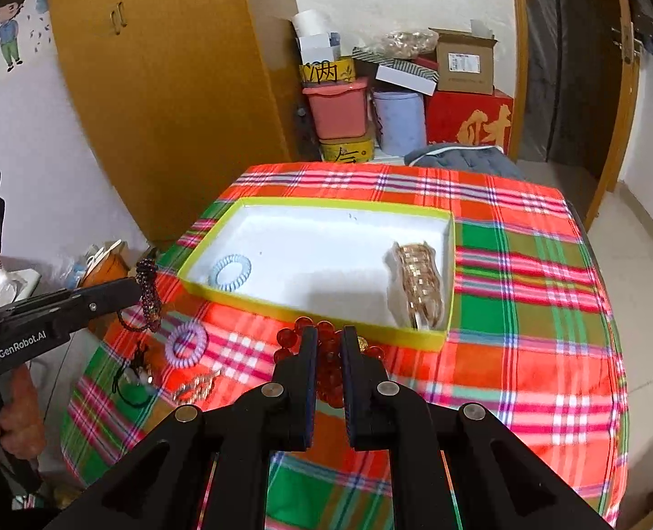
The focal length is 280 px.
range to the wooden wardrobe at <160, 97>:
621 millimeters
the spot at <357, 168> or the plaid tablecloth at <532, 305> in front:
The plaid tablecloth at <532, 305>
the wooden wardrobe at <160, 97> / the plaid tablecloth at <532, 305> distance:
979 millimeters
